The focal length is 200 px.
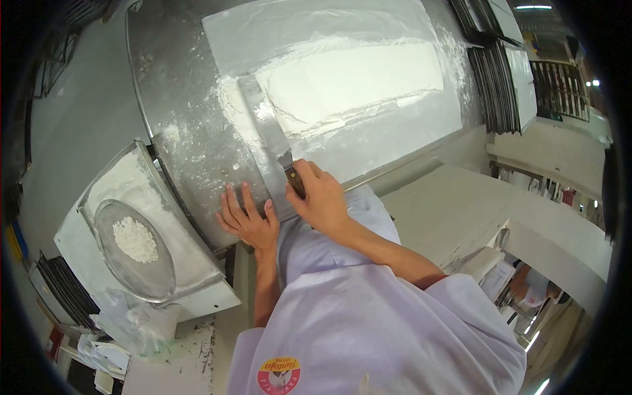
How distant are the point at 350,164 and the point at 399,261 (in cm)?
22.6

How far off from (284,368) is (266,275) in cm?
21.9

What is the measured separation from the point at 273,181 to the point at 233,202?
9.0 cm

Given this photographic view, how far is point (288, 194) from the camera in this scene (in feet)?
1.070

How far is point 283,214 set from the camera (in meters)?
0.419

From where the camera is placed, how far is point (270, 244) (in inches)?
15.68

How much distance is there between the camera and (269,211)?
371mm

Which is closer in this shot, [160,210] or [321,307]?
[321,307]

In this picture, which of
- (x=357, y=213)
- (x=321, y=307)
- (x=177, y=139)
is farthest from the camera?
(x=357, y=213)

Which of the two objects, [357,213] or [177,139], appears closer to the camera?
[177,139]

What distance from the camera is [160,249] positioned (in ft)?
1.141

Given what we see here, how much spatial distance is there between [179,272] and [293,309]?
0.287 meters

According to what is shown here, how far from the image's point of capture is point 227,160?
1.171 feet

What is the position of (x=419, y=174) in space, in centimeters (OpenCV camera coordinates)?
(83.9, -15.6, 138.5)

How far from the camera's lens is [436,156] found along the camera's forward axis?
48.28 inches

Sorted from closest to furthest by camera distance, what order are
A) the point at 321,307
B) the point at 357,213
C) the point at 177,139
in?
the point at 321,307 → the point at 177,139 → the point at 357,213

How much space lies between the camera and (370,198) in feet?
1.907

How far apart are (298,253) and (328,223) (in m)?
0.156

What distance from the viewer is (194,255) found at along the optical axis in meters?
0.368

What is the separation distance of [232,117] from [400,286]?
0.393m

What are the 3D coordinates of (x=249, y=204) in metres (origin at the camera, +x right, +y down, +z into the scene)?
(-0.107, 0.019, 0.342)

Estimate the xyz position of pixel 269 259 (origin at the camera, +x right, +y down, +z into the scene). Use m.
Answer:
(-0.085, 0.136, 0.401)
